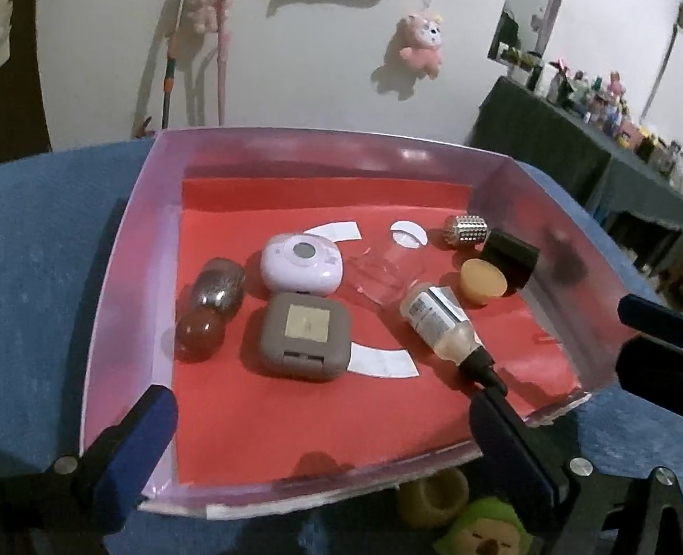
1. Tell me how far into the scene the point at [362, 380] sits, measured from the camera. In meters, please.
That's 0.185 meters.
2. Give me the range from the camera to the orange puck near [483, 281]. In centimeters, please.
It's roughly 24.0 centimeters from the lens.
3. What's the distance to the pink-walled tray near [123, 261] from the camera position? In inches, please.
It's 5.3 inches away.
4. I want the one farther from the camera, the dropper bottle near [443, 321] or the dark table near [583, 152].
The more distant is the dark table.
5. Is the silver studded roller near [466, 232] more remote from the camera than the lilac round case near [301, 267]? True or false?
true
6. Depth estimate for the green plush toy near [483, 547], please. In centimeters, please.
The camera is 10.0 centimeters from the green plush toy near [483, 547].
